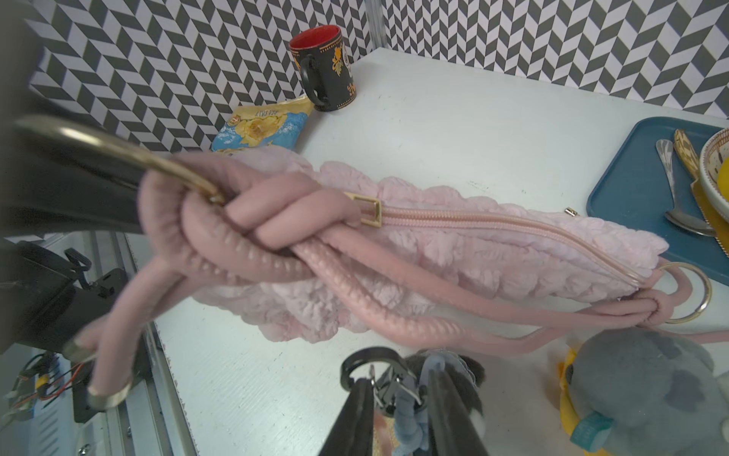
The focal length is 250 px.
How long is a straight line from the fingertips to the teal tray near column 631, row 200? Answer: 365 millimetres
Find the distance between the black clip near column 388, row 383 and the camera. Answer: 92 millimetres
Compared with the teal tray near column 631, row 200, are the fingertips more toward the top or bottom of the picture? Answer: bottom
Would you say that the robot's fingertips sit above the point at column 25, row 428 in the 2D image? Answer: yes
